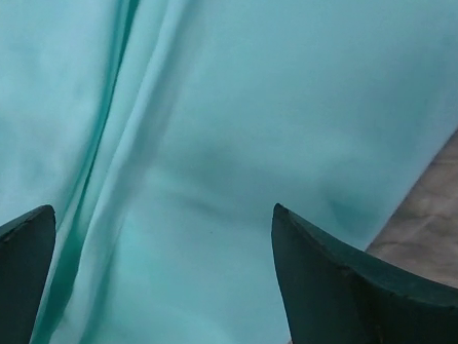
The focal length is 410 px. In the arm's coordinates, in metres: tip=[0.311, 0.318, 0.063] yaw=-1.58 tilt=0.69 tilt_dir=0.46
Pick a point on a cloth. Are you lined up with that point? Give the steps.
Cloth: pixel (175, 78)
Spot straight below the gripper: (200, 179)
Offset right in the image ≈ -0.012 m
Offset up in the image ≈ 0.047 m
Image right, in the arm's axes = (cos(yaw), sin(yaw)) = (cos(-1.58), sin(-1.58)) = (-0.009, -1.000)
Image up, in the arm's axes = (-sin(yaw), cos(yaw)) = (1.000, -0.009)
Move = offset right × image right + offset up × image up = -0.012 × (-0.009, -1.000) + 0.047 × (1.000, -0.009) = (0.047, 0.012) m
Goal = tip + move = (0.311, 0.318) + (0.047, 0.012) = (0.358, 0.330) m
Length of the move = √(0.047² + 0.012²) = 0.049 m
Lined up (within 0.02 m)? 0.049 ≥ 0.02, so no
